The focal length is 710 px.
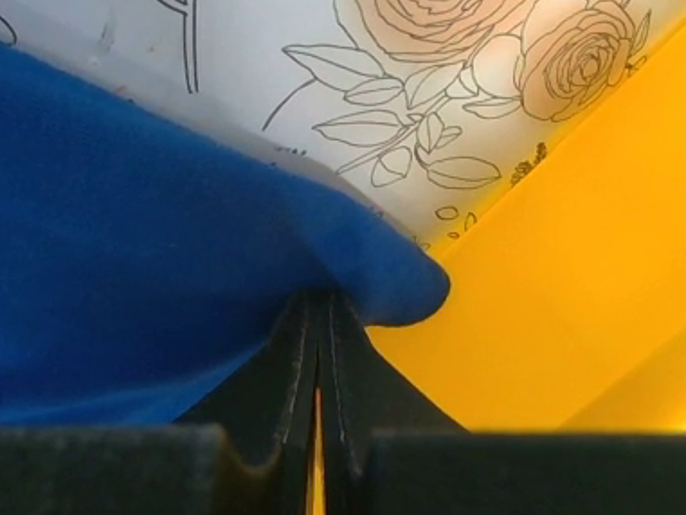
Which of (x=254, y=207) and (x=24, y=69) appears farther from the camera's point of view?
(x=254, y=207)

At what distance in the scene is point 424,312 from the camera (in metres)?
0.15

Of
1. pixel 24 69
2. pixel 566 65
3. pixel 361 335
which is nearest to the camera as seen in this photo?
pixel 24 69

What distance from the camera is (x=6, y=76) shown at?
89 millimetres

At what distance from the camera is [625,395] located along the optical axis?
0.388 ft

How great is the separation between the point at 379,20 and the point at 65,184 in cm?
5.4

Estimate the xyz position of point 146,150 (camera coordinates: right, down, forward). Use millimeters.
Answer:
(-29, -16, 105)

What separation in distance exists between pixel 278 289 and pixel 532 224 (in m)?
0.05

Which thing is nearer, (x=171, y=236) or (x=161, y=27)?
(x=161, y=27)

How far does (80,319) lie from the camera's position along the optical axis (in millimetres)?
124

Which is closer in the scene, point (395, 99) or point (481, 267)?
point (395, 99)

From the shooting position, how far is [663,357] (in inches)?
4.58

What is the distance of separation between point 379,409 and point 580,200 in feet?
0.25

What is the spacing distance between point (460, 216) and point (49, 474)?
5.14 inches

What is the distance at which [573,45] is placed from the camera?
5.21 inches

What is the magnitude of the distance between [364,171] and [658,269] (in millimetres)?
54

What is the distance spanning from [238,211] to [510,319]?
0.06 meters

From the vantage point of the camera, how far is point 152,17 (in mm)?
94

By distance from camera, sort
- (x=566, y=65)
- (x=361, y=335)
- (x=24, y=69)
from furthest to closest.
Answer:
(x=566, y=65) → (x=361, y=335) → (x=24, y=69)

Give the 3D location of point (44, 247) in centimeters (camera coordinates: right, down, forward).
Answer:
(-4.7, -0.2, 11.0)

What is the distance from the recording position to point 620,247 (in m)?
0.13

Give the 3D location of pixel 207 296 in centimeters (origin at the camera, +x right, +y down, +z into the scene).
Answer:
(-2.5, 0.7, 13.1)

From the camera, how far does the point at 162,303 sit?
0.423 ft
